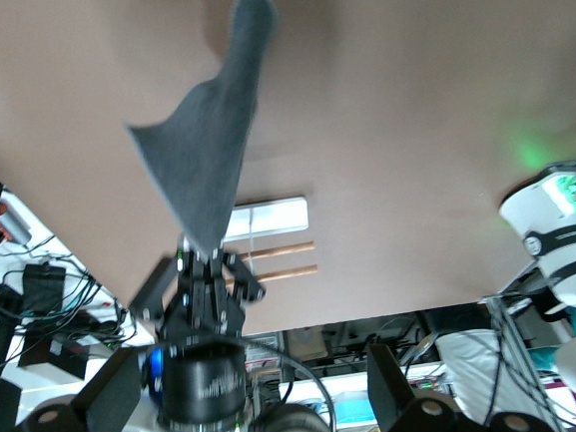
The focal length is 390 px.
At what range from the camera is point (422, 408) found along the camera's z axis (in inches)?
4.13

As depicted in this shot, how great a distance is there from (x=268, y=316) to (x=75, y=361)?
62.2 centimetres

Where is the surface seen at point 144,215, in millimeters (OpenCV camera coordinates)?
(-277, -2, 737)

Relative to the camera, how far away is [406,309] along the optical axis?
1.386 metres

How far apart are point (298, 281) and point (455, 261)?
449 millimetres

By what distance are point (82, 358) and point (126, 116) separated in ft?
3.408

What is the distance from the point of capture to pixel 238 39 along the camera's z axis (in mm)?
449

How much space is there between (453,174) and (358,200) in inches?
7.48

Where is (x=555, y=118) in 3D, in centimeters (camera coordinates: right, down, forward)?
(46.2, -16.9, 66.7)

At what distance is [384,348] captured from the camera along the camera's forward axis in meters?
0.141

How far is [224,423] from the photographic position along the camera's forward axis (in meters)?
0.325

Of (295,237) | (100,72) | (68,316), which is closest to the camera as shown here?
(100,72)

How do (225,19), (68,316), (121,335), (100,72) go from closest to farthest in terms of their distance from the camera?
(225,19) → (100,72) → (68,316) → (121,335)

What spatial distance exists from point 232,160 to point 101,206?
0.472 meters

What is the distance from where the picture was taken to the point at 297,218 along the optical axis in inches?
31.04

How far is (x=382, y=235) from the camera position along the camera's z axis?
92.7 centimetres

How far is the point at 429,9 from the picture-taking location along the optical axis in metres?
0.476

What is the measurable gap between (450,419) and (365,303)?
1.218 m

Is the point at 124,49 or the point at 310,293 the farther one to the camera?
the point at 310,293

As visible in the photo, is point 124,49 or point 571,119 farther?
point 571,119

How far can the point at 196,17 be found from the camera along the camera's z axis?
1.456ft

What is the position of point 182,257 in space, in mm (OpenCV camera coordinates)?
(-105, 42, 383)

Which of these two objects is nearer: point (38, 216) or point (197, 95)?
point (197, 95)
